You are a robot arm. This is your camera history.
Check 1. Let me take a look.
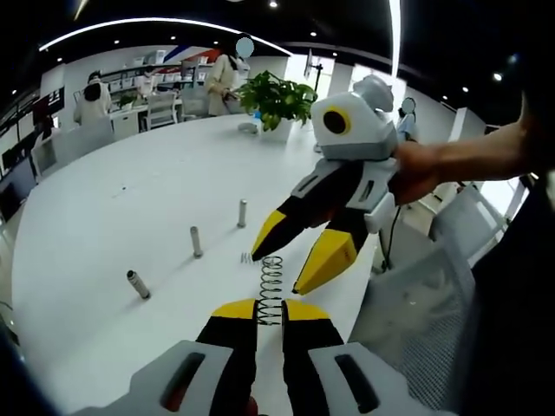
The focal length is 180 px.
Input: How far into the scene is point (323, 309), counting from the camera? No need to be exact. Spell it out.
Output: Twenty-three centimetres.
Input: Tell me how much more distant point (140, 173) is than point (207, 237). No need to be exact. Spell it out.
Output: Thirteen centimetres.
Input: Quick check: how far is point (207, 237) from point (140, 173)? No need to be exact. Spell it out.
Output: Thirty-five centimetres.
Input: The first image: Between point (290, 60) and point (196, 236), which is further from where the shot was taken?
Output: Point (290, 60).
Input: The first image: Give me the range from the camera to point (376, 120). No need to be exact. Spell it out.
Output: Twelve centimetres.
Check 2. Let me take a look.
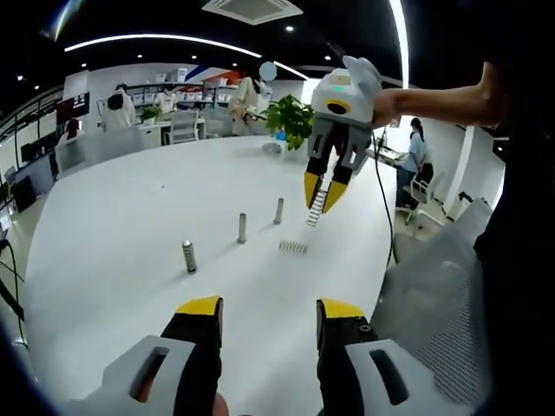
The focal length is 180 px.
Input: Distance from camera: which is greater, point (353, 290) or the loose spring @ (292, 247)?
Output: The loose spring @ (292, 247).
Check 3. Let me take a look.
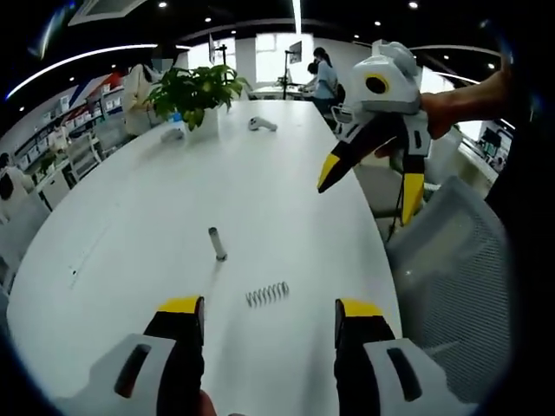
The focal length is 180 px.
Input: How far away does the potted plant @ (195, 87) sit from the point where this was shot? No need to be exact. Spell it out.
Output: Forty-eight centimetres.
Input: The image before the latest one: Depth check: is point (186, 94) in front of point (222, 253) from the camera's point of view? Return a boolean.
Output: False
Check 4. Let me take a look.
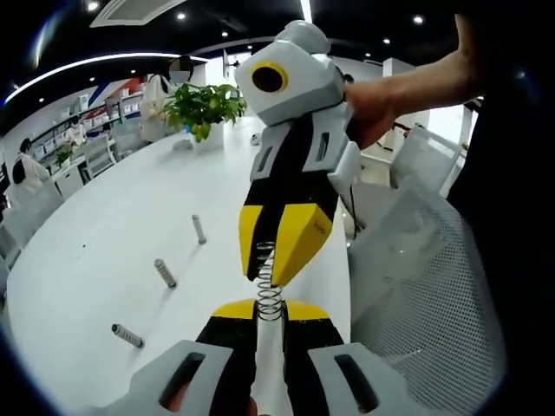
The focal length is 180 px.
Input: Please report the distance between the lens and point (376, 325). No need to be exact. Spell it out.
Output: Twenty centimetres.
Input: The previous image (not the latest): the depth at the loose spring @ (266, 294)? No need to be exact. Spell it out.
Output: Twenty-one centimetres.
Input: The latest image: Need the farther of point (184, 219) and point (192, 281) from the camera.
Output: Point (184, 219).
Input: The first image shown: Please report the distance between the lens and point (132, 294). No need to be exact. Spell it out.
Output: Nineteen centimetres.
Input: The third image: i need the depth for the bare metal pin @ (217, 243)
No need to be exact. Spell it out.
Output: Twenty-three centimetres.
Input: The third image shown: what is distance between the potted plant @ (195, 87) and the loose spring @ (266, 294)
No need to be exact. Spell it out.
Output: Sixty-six centimetres.
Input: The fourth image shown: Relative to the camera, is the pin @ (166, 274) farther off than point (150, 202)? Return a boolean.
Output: False
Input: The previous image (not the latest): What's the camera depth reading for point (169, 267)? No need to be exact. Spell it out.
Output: Twenty-four centimetres.
